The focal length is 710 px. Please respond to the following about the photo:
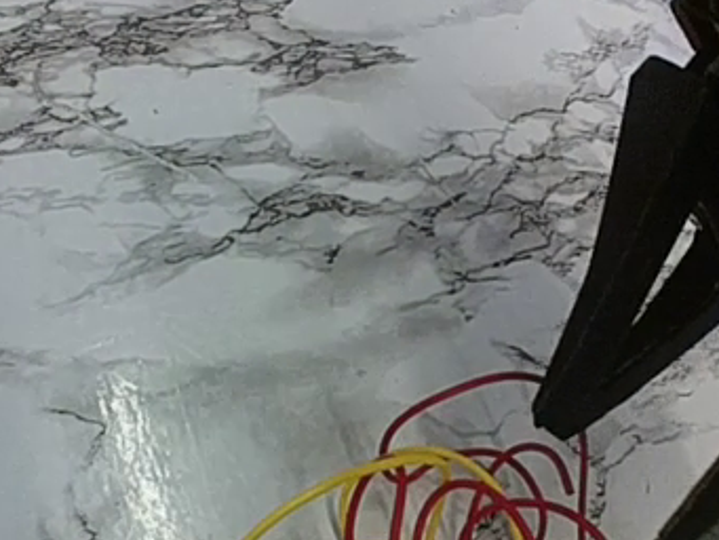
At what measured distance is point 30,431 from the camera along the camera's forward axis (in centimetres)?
15.0

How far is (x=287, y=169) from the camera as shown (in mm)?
223

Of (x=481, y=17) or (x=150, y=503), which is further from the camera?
(x=481, y=17)

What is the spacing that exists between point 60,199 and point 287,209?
0.067m

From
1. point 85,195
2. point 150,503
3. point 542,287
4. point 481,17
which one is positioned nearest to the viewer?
point 150,503

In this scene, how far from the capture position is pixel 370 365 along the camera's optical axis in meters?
0.188

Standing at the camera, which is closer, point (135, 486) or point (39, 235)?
point (135, 486)

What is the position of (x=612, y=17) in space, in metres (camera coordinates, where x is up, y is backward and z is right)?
(0.147, -0.376, 0.143)

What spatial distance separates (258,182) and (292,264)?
0.032 meters

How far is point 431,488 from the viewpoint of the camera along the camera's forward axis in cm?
17.0

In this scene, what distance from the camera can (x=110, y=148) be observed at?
207 millimetres

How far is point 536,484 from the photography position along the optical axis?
180 millimetres

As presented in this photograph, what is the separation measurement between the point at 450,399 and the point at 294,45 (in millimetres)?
151

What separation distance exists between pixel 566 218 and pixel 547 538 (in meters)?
0.121

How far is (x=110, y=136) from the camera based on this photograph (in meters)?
0.211

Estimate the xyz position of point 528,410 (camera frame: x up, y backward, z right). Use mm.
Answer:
(-39, -196, 48)

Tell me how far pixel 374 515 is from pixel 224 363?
5.3 centimetres

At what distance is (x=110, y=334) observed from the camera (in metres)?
0.171

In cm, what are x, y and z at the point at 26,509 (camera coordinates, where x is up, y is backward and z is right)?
(-5.1, -13.9, -7.4)

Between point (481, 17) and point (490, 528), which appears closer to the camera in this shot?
point (490, 528)

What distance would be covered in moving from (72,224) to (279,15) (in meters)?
0.133

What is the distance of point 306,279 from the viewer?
199 mm

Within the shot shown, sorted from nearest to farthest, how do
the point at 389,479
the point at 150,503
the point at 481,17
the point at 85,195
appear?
the point at 150,503 → the point at 389,479 → the point at 85,195 → the point at 481,17
